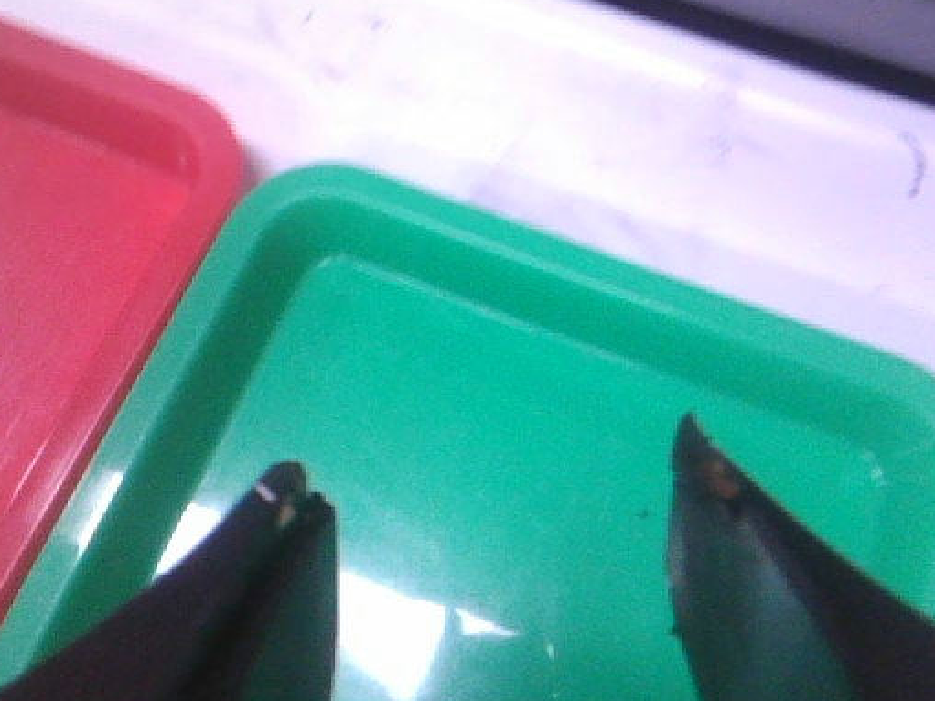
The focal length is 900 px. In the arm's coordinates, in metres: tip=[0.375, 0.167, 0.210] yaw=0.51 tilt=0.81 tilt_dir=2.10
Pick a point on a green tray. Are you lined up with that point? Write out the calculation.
Green tray: pixel (478, 379)
Going straight down, the gripper lands at: (519, 634)
Error right in the image ≈ -0.012 m
Error up in the image ≈ 0.080 m
Image right, in the arm's axes = (cos(yaw), sin(yaw)) = (cos(0.51), sin(0.51)) = (0.873, 0.488)
Image up, in the arm's axes = (-sin(yaw), cos(yaw)) = (-0.488, 0.873)
Move = error right × image right + error up × image up = -0.012 × (0.873, 0.488) + 0.080 × (-0.488, 0.873) = (-0.050, 0.064) m
Target = tip + move = (0.375, 0.167) + (-0.050, 0.064) = (0.325, 0.231) m
Distance to move = √((-0.050)² + 0.064²) = 0.081 m
Lined up (within 0.02 m)? 0.081 ≥ 0.02, so no
